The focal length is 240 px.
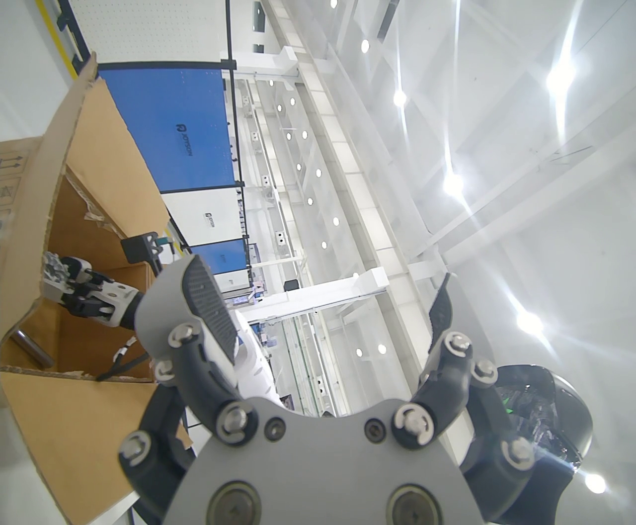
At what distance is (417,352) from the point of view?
14.995 ft

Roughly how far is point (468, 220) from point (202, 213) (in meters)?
4.49

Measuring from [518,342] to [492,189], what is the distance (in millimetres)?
2842

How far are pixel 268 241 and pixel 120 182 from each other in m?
6.86

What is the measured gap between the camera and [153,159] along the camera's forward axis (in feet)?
7.99

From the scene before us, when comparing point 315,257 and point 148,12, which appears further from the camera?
point 315,257

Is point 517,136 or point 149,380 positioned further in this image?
point 517,136

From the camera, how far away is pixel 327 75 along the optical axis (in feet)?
19.88

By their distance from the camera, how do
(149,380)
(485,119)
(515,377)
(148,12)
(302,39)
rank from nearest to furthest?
(149,380), (515,377), (148,12), (485,119), (302,39)

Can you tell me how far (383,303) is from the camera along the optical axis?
17.762ft

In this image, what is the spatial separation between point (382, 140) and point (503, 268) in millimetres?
3458

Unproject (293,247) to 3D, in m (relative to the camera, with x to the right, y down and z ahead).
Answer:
(-0.929, -0.458, 7.215)

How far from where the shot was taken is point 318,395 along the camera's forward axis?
648.2cm

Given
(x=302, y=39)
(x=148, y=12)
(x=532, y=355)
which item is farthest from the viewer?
(x=302, y=39)

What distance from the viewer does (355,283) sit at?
5643 millimetres

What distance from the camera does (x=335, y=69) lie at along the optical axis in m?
5.75

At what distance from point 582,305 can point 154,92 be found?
526.7 centimetres

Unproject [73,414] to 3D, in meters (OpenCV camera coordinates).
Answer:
(-0.215, 0.130, 0.184)

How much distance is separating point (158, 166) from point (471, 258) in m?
4.89

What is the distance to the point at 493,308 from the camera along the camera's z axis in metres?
3.93

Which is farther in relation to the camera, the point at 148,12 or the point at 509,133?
the point at 509,133

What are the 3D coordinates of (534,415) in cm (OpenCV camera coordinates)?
(35.3, 25.8, 36.8)

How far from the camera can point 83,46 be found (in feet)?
4.80
